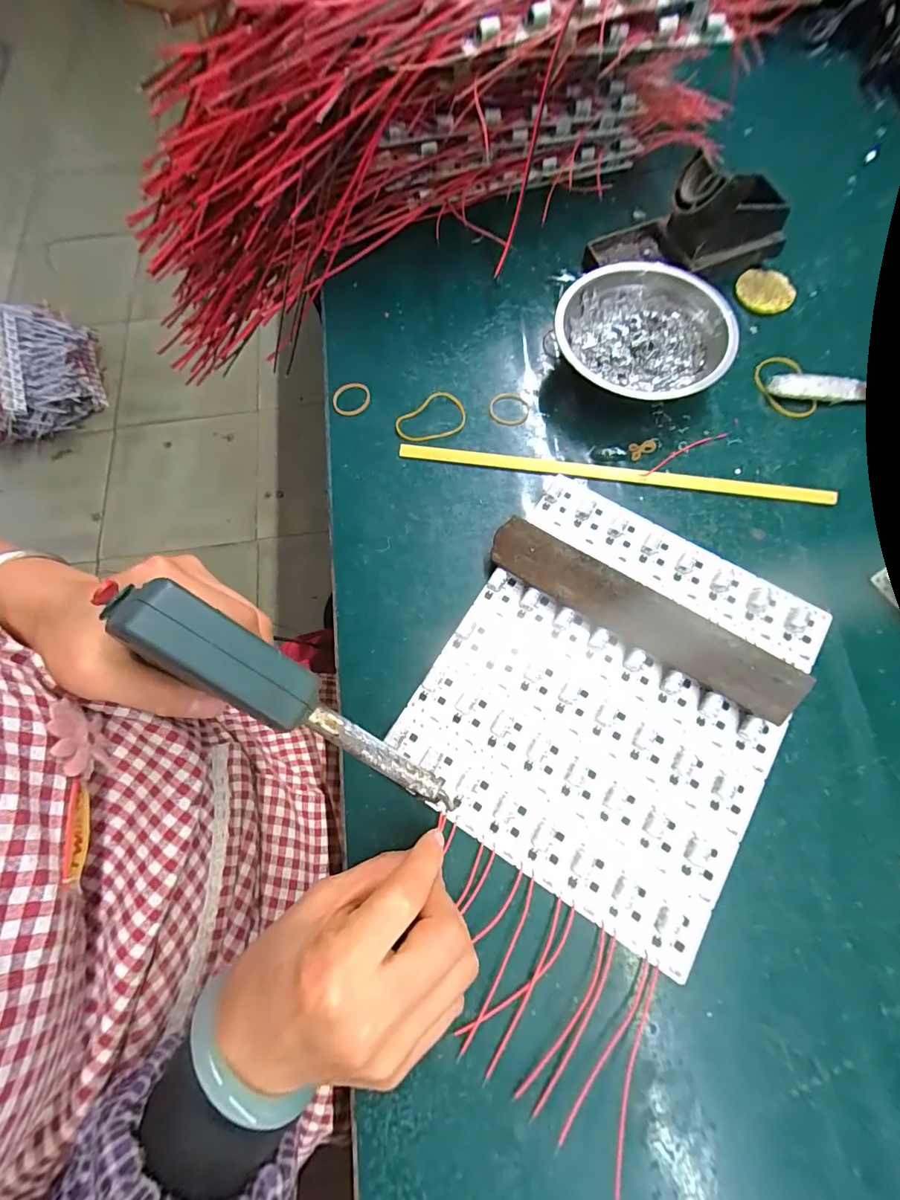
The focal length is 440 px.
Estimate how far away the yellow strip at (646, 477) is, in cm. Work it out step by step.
Opposite edges: (398, 450), (836, 500)
Physical size ≈ 32.5 cm
Size in the image = √((836 - 398)² + (500 - 450)²) = 441 px
Distance = focal length · physical size / size in the image = 440 · 32.5 / 441 = 32.4 cm
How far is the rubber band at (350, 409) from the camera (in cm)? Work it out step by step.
Opposite edges: (331, 400), (371, 400)
Physical size ≈ 3.2 cm
Size in the image = 371 - 331 = 40 px
Distance = focal length · physical size / size in the image = 440 · 3.2 / 40 = 35.2 cm
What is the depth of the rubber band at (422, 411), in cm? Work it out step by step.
Opposite edges: (394, 421), (466, 421)
Physical size ≈ 5.6 cm
Size in the image = 466 - 394 = 72 px
Distance = focal length · physical size / size in the image = 440 · 5.6 / 72 = 34.2 cm
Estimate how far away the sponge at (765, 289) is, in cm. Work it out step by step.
Opposite edges: (734, 291), (796, 291)
Physical size ≈ 5.3 cm
Size in the image = 796 - 734 = 62 px
Distance = focal length · physical size / size in the image = 440 · 5.3 / 62 = 37.6 cm
